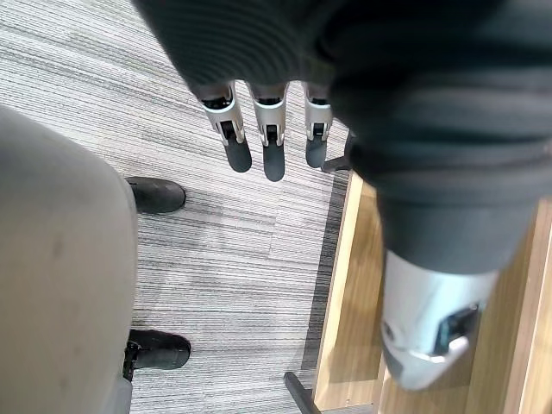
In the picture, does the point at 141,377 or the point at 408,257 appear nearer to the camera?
the point at 408,257

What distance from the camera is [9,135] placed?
0.116 metres

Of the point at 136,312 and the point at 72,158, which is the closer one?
the point at 72,158

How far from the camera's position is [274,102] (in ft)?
0.407

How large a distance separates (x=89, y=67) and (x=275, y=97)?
1.695ft

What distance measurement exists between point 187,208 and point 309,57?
0.513m

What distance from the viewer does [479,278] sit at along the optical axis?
0.209 feet

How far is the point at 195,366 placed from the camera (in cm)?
55.5

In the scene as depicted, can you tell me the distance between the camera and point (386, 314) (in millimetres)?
83

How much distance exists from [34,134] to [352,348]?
0.626 m

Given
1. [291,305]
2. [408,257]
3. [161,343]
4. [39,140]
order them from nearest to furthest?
[408,257]
[39,140]
[161,343]
[291,305]

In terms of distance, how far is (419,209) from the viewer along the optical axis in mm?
62

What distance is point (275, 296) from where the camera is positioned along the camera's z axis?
2.044 ft

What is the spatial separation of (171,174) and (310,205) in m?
0.325

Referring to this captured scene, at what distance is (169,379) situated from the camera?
1.759 ft

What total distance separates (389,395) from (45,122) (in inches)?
28.14

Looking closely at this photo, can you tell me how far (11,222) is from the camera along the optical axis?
0.343 feet

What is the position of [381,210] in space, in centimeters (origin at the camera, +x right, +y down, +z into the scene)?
(2.7, -0.1, 7.2)

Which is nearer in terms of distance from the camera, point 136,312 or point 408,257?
point 408,257

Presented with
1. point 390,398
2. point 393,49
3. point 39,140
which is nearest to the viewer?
point 393,49

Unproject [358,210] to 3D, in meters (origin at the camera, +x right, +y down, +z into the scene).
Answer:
(0.165, -0.010, 0.573)

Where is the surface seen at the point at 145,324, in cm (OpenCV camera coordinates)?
(-27.2, 21.7, 51.3)
